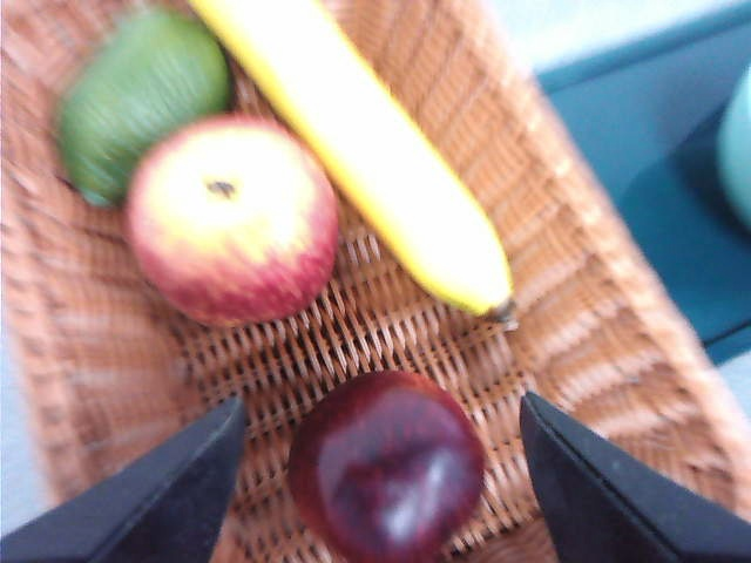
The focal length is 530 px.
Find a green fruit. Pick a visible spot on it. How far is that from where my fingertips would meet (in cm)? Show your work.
Where the fingertips would meet: pixel (388, 410), depth ≈ 12.3 cm
Green fruit: pixel (143, 97), depth ≈ 19.7 cm
Forward = object depth − fingertip depth = 19.7 − 12.3 = 7.4 cm
Right of the fingertips ≈ -9.0 cm
Down from the fingertips ≈ -9.8 cm
Distance = √(forward² + right² + down²) = √(7.4² + (-9.0)² + (-9.8)²) = 15.2 cm
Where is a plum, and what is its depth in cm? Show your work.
Position in the image: (387, 462)
Edge pixels: (314, 409), (459, 528)
Apparent size = √((459 − 314)² + (528 − 409)²) = 188 px
True size ≈ 5.6 cm
Depth = focal length × true size ÷ apparent size = 530 × 5.6 ÷ 188 = 15.8 cm
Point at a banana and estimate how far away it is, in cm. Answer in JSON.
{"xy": [358, 146], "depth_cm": 20.4}
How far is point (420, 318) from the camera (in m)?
0.228
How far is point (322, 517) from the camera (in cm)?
15.8
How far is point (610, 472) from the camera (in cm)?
8.6
